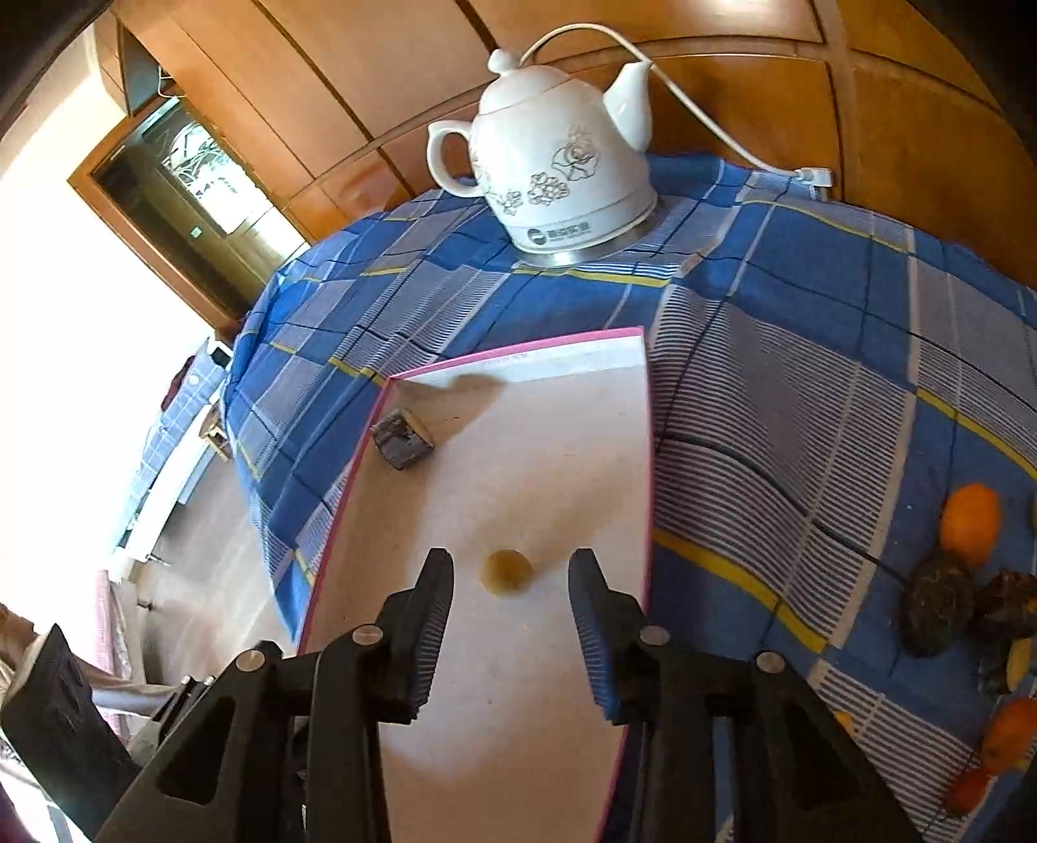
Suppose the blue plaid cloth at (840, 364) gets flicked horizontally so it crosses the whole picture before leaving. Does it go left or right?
Left.
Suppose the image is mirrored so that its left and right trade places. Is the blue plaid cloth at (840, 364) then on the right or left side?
Left.
